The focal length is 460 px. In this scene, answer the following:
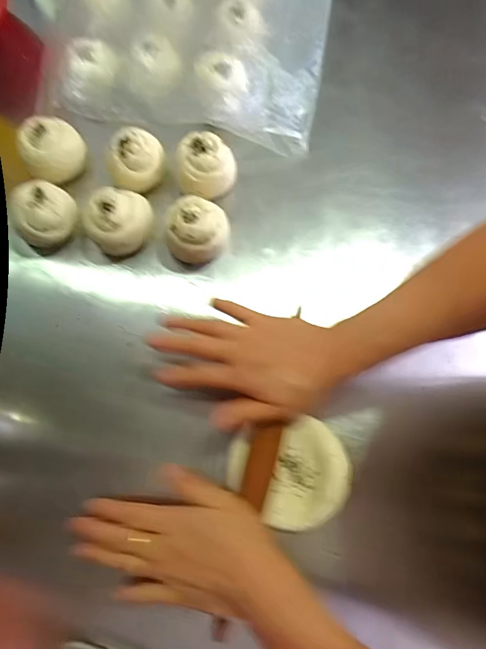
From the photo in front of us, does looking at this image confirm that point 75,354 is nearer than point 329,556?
No

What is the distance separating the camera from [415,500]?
498mm

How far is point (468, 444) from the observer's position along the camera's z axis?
1.658 feet

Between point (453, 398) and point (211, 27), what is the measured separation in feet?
1.679

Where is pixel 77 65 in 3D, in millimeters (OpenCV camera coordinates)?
(-190, -298, 525)

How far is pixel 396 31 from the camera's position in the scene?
0.604 m

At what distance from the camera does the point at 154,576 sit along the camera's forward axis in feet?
1.224

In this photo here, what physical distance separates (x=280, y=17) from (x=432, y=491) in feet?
1.897

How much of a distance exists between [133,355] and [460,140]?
54.4 cm

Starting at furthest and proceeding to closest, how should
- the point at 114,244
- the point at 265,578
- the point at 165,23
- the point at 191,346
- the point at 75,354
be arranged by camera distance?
the point at 75,354
the point at 165,23
the point at 114,244
the point at 191,346
the point at 265,578

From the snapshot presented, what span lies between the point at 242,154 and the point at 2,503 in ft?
1.674

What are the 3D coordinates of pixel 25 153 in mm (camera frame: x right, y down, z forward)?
(-236, -186, 495)

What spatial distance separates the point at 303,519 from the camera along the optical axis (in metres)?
0.412

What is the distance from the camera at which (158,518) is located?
383 mm

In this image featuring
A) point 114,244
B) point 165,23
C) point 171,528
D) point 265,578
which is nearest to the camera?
point 265,578

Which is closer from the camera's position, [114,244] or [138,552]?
[138,552]

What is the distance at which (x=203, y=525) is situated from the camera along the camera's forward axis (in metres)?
0.366

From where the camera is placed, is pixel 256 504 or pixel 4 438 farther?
pixel 4 438

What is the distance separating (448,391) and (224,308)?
0.293 meters

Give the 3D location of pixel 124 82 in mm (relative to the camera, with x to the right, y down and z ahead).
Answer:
(-134, -273, 514)

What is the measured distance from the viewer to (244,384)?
396 mm

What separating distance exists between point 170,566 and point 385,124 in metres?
0.536

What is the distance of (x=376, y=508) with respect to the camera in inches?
19.86
